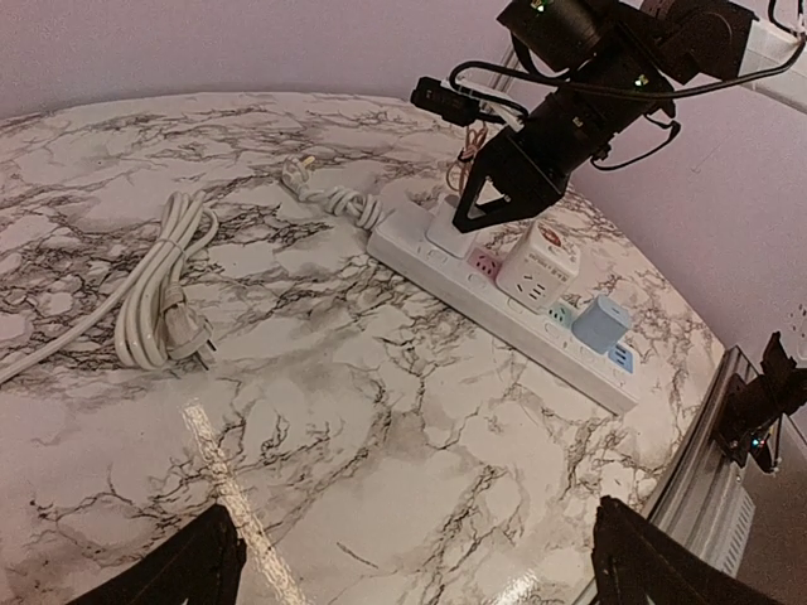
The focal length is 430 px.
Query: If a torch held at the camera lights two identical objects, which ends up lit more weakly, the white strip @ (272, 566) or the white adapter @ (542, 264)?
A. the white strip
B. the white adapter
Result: B
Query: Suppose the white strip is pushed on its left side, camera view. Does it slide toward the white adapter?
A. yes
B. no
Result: A
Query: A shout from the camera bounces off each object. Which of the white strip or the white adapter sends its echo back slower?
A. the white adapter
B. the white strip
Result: A
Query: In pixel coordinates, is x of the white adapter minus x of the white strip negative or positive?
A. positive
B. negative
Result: A
